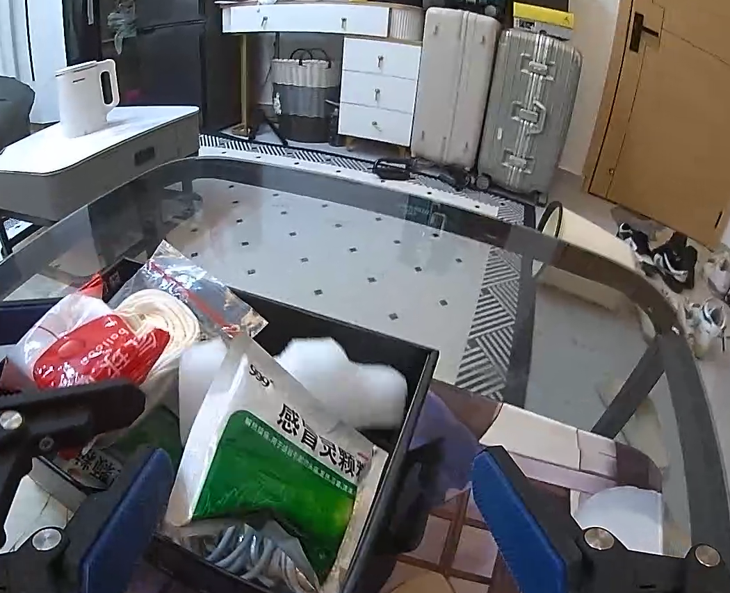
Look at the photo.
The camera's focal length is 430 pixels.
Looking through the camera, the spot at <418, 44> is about 1574mm away.
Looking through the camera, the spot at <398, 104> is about 1752mm away.
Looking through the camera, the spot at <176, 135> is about 1128mm away.
